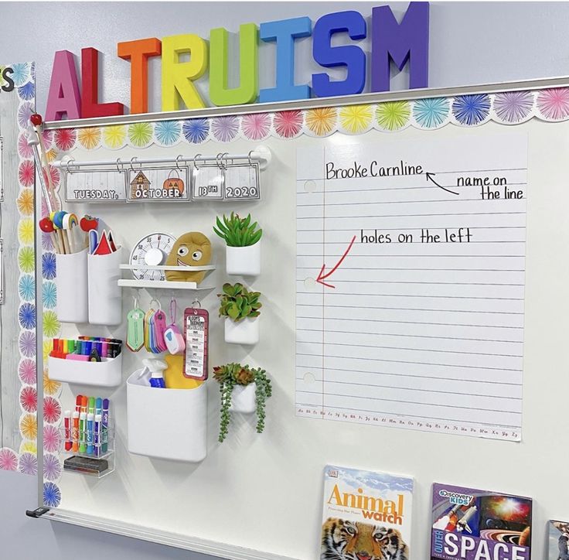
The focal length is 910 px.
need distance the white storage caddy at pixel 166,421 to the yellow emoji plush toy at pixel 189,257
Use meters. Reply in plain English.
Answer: Best guess: 0.41m.
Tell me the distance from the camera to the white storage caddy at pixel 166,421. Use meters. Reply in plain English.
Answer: About 2.26m from the camera.
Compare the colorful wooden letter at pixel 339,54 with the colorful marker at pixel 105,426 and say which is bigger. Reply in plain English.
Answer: The colorful wooden letter is bigger in reality.
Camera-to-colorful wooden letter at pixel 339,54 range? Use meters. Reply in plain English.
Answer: 2.13m.
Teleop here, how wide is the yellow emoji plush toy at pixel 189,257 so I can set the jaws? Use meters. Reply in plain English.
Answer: Around 0.09m, I'd say.
